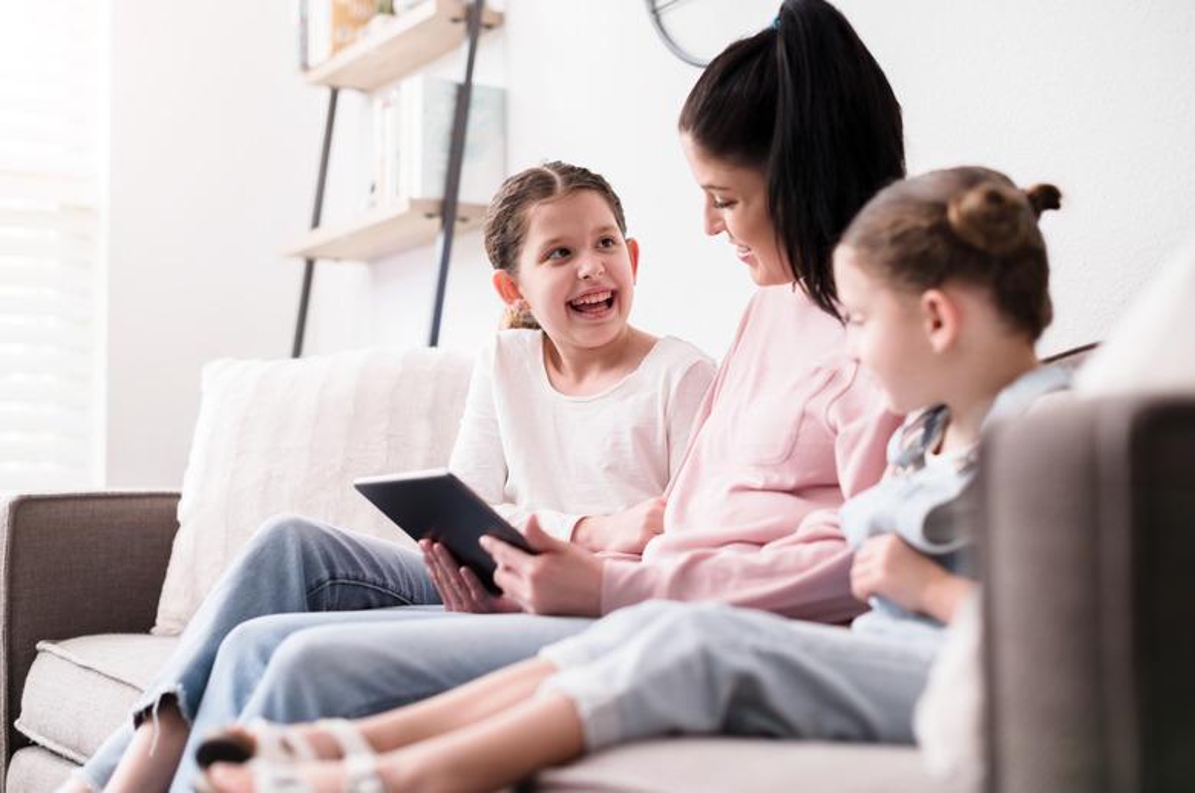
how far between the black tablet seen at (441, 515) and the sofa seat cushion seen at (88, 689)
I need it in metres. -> Around 0.685 metres.
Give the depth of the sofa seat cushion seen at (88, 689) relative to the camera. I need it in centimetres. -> Around 261.0 centimetres.
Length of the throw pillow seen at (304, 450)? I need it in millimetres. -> Around 527 millimetres.
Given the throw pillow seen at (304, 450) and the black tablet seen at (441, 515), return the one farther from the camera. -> The throw pillow.
